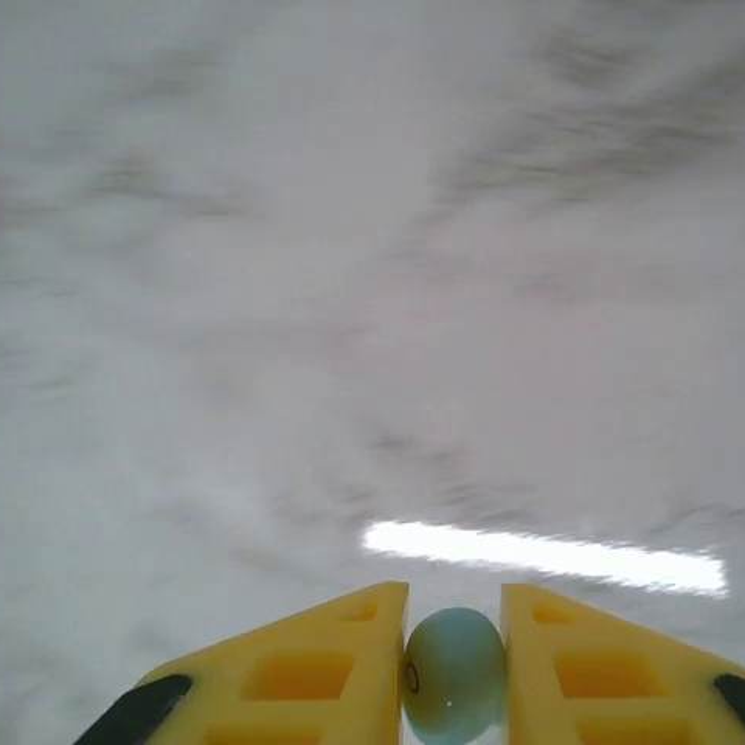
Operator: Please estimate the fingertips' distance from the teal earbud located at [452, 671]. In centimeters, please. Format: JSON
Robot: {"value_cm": 1.4}
